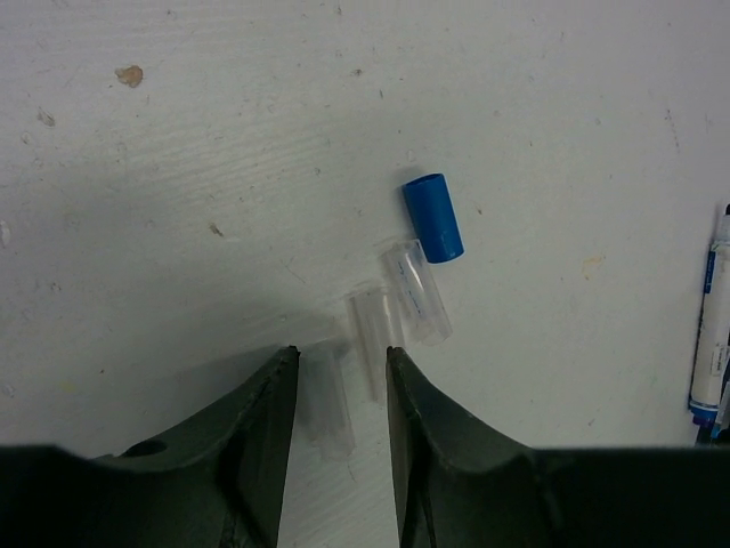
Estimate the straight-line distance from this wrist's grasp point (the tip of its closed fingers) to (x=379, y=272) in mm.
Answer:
33

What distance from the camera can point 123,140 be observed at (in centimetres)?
12.1

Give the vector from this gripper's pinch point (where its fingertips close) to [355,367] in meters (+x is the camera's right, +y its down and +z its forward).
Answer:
(0.002, 0.009, 0.017)

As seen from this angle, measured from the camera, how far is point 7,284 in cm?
11.2

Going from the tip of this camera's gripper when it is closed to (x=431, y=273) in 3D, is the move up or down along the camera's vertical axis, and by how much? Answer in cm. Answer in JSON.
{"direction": "up", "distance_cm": 2.6}

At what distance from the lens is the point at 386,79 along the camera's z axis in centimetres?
15.9

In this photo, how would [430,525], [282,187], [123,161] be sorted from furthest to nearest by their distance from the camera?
[282,187] → [123,161] → [430,525]

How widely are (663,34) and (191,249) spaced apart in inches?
10.52

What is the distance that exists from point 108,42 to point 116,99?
14 millimetres

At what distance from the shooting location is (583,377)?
9.27 inches

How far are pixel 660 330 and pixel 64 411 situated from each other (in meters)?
0.301

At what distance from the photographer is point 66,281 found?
0.386ft

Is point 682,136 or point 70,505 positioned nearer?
point 70,505

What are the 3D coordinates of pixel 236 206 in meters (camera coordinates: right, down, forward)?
(-0.042, -0.022, 0.138)

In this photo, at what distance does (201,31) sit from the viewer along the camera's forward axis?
127mm

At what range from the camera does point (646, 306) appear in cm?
25.8

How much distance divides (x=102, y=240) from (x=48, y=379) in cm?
4.0

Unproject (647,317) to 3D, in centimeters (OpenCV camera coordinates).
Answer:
(16.2, 2.4, 26.0)

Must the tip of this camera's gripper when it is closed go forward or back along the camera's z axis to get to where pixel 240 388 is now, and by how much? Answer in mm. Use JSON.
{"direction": "back", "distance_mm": 49}

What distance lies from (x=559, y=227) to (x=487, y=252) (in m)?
0.047

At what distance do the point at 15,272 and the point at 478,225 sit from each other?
0.157 m

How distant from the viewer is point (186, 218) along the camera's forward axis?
131 mm

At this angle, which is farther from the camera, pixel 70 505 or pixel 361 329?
pixel 361 329

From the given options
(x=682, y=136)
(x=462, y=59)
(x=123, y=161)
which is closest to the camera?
(x=123, y=161)

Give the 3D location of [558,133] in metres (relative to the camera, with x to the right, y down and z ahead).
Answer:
(0.087, -0.067, 0.206)

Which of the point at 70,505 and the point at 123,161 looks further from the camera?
the point at 123,161

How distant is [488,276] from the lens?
7.61 inches
